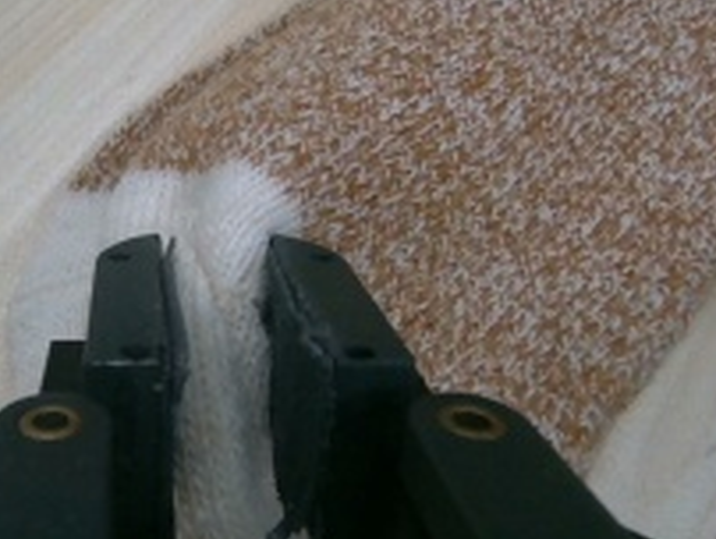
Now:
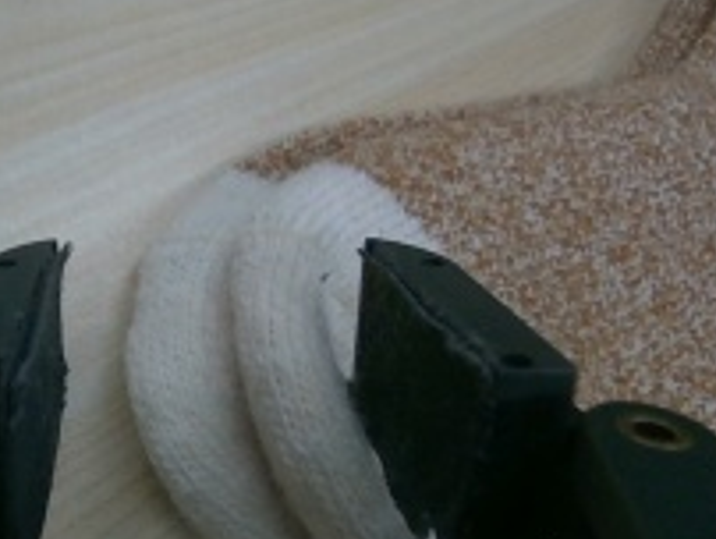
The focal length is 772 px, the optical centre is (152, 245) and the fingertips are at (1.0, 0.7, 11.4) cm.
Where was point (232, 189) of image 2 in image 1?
[67, 218]
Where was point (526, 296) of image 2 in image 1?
[357, 183]
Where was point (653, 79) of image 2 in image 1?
out of view
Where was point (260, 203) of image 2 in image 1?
[95, 227]
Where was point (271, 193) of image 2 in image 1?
[103, 209]
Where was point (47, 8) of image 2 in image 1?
out of view
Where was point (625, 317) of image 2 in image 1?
[494, 151]
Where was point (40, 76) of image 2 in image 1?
out of view
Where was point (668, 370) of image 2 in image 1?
[543, 197]
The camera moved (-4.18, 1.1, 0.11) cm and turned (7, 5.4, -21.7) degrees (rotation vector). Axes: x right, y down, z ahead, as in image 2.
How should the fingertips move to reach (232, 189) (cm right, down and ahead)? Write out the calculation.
Match in image 1: (67, 218)
Lens distortion: small
Without the rotation = (67, 218) rotated by (-7, -5.4, 21.7) degrees = (-8, 267)
Shift in x = -8 - 232 = -240 px
Pixels from centre = -8 - 152 = -160 px
Depth = (focal length · move right - pixels from centre · move ahead) / shift = (772 · (-4.18) - (-160) · 0.11) / (-240) = (-3226.96 - (-17.6)) / (-240) = -3209.36 / (-240) = 13.4 cm
Right of the camera = (x - centre x) · depth / focal length = (232 - 152) · 13.4 / 772 = 1.4 cm
Down from the camera = (y - centre y) · depth / focal length = (189 - 245) · 13.4 / 772 = -1.0 cm
From the fingertips = (right, down, depth) - fingertips = (1.4, -1.0, 13.4) - (1.0, 0.7, 11.4) = (0.4, -1.7, 2.0) cm
If I closed now, would that point be between the fingertips? no
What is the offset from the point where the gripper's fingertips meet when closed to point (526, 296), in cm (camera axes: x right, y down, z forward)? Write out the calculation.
Match in image 1: (357, 183)
Lens distortion: small
Without the rotation = (357, 183) rotated by (-7, -5.4, 21.7) degrees = (274, 341)
Shift in x = 274 - 526 = -252 px
Pixels from centre = 274 - 152 = 122 px
Depth = (focal length · move right - pixels from centre · move ahead) / shift = (772 · (-4.18) - 122 · 0.11) / (-252) = (-3226.96 - 13.42) / (-252) = -3240.38 / (-252) = 12.9 cm
Right of the camera = (x - centre x) · depth / focal length = (526 - 152) · 12.9 / 772 = 6.2 cm
Down from the camera = (y - centre y) · depth / focal length = (296 - 245) · 12.9 / 772 = 0.9 cm
From the fingertips = (right, down, depth) - fingertips = (6.2, 0.9, 12.9) - (1.0, 0.7, 11.4) = (5.2, 0.2, 1.5) cm
If I closed now, would that point be between the fingertips? no
